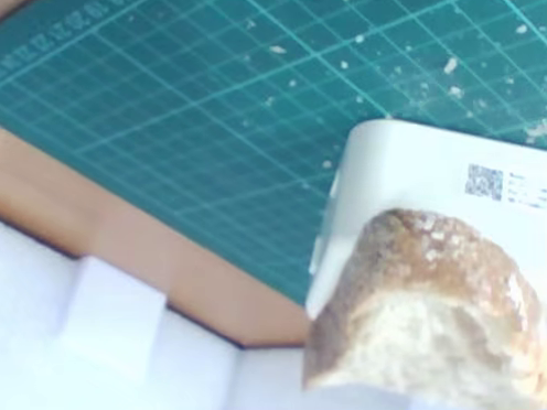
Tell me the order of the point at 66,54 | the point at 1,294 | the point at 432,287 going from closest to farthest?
1. the point at 432,287
2. the point at 66,54
3. the point at 1,294

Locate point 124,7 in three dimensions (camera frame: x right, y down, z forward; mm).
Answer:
(-58, -78, 315)

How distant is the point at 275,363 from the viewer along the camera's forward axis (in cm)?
66.2

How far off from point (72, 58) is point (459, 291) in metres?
0.19

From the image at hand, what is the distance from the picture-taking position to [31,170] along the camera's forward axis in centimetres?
47.2

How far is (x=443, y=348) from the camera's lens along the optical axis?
0.33 m

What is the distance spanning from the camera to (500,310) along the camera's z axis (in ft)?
0.91

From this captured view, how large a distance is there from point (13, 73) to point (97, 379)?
0.28m

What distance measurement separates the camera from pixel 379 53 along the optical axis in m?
0.31

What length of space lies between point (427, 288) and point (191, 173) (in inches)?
7.37

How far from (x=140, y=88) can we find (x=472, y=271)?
169mm

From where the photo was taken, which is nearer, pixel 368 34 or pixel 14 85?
pixel 368 34

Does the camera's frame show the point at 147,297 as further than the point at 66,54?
Yes

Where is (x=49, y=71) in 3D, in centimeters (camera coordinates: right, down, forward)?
(-10.3, -6.2, 36.9)

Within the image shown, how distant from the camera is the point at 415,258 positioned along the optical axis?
0.894ft

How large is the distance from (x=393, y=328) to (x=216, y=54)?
12.7 centimetres

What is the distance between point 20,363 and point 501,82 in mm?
382

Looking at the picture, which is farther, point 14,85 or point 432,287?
point 14,85

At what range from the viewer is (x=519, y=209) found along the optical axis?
0.33m

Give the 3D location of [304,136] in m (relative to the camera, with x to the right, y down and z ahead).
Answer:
(0.014, -0.031, 0.369)

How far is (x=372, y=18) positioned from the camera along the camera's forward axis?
29.1 cm

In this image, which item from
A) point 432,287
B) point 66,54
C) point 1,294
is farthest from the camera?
point 1,294

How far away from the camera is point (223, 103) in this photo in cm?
36.0
